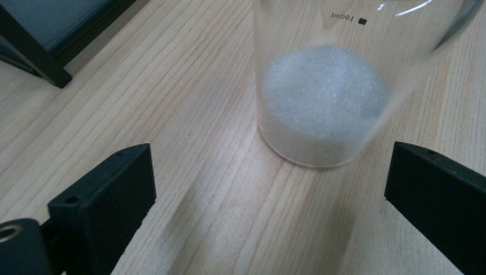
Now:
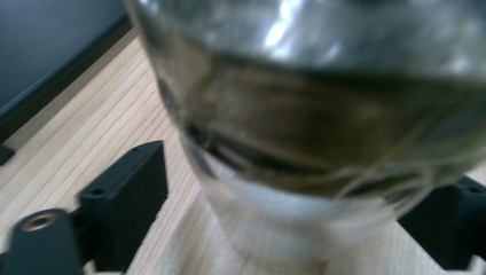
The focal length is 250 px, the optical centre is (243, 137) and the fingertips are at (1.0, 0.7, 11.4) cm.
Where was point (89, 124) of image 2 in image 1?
[135, 55]
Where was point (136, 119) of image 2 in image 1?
[178, 51]
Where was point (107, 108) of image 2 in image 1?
[150, 41]
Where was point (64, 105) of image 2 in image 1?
[111, 40]
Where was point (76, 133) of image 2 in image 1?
[123, 62]
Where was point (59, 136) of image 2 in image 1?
[108, 65]
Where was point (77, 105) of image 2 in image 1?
[122, 39]
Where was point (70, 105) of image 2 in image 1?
[116, 39]
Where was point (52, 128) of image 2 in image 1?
[102, 58]
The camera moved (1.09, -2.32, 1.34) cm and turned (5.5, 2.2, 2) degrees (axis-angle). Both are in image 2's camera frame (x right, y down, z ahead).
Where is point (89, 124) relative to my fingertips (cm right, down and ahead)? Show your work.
Match in image 1: (135, 55)
Lens distortion: small
Corrected for the turn = (135, 55) rotated by (-5.5, -2.2, -2) degrees = (124, 84)
Parallax in y = 84 − 124 = -40 px
Pixels from centre = 84 − 137 = -53 px
Depth = (focal length × move down − pixels from centre × move ahead) ÷ parallax = (250 × (-2.32) − (-53) × 1.34) ÷ (-40) = (-580 − (-71.02)) ÷ (-40) = -508.98 ÷ (-40) = 12.7 cm
Right of the camera = (x − centre x) × depth ÷ focal length = (89 − 243) × 12.7 ÷ 250 = -7.8 cm
Down from the camera = (y − centre y) × depth ÷ focal length = (124 − 137) × 12.7 ÷ 250 = -0.7 cm
Offset = (right, down, depth) − fingertips = (-7.8, -0.7, 12.7) − (1.0, 0.7, 11.4) = (-8.8, -1.4, 1.3) cm
Between the fingers? no
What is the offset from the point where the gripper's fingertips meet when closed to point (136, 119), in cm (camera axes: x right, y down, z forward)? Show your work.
Match in image 1: (178, 51)
Lens distortion: small
Corrected for the turn = (178, 51) rotated by (-5.5, -2.2, -2) degrees = (167, 79)
Parallax in y = 79 − 119 = -40 px
Pixels from centre = 79 − 137 = -58 px
Depth = (focal length × move down − pixels from centre × move ahead) ÷ parallax = (250 × (-2.32) − (-58) × 1.34) ÷ (-40) = (-580 − (-77.72)) ÷ (-40) = -502.28 ÷ (-40) = 12.6 cm
Right of the camera = (x − centre x) × depth ÷ focal length = (136 − 243) × 12.6 ÷ 250 = -5.4 cm
Down from the camera = (y − centre y) × depth ÷ focal length = (119 − 137) × 12.6 ÷ 250 = -0.9 cm
Offset = (right, down, depth) − fingertips = (-5.4, -0.9, 12.6) − (1.0, 0.7, 11.4) = (-6.4, -1.6, 1.2) cm
Between the fingers? no
